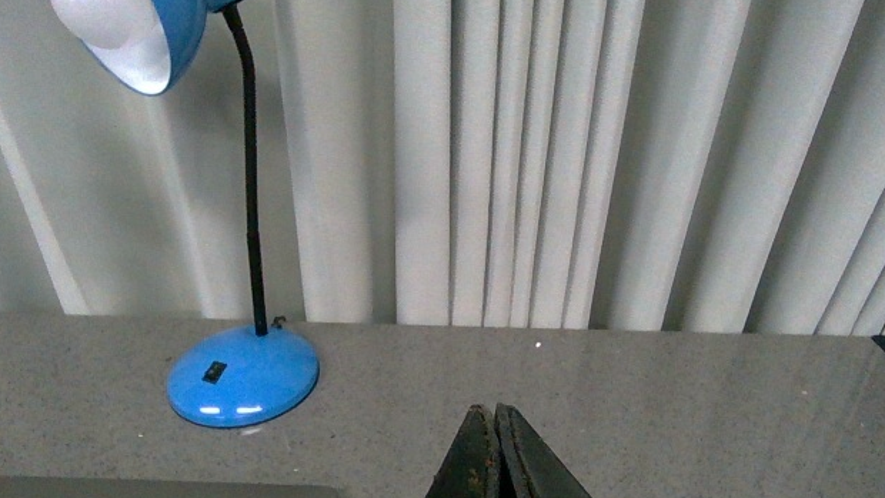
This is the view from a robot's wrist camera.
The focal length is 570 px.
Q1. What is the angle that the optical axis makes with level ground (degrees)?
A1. 25

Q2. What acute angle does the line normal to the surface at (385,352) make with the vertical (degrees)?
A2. 0

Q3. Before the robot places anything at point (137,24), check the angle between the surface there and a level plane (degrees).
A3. 56

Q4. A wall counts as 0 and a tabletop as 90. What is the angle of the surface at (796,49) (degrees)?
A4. 3

